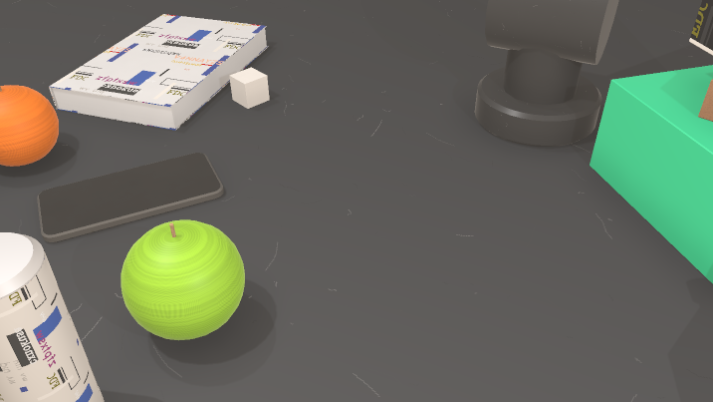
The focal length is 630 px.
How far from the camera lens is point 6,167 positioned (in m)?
0.62

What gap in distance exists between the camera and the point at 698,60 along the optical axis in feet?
2.61

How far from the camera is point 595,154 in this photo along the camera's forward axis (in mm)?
596

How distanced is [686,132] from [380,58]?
41.5 centimetres

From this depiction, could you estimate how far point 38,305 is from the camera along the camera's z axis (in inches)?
12.14

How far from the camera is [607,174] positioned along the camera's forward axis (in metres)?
0.58

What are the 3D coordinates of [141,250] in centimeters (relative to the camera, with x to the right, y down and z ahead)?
(-13.9, 3.2, 40.5)

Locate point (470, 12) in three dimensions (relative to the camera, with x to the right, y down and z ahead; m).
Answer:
(0.167, -0.276, 0.939)

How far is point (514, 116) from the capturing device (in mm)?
625

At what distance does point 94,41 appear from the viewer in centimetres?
87.3

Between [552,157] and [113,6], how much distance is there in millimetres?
728

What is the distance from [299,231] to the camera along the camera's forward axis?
1.748ft

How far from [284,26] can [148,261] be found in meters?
0.59
